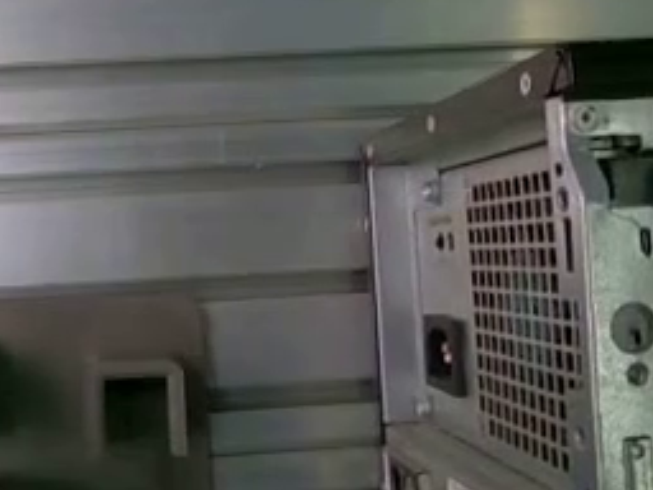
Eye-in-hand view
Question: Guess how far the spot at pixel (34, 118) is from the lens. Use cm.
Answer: 35.1 cm

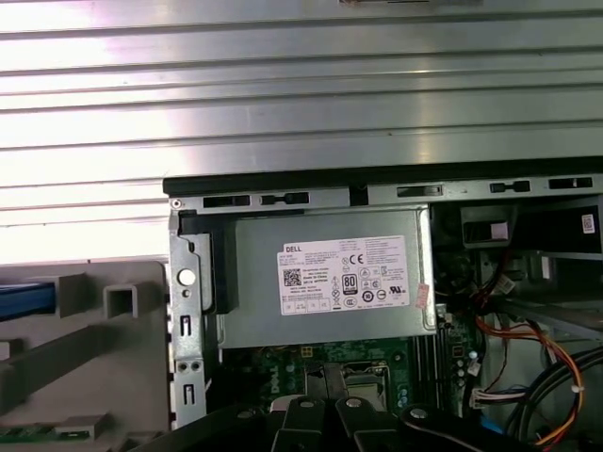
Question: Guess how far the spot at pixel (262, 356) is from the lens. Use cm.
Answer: 35.7 cm

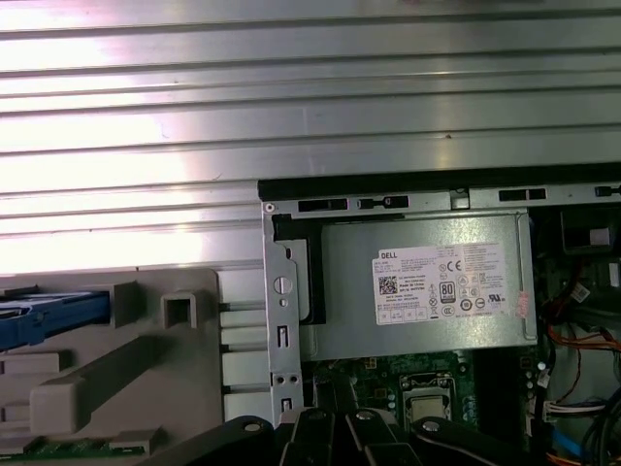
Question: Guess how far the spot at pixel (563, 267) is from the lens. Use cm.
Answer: 34.2 cm

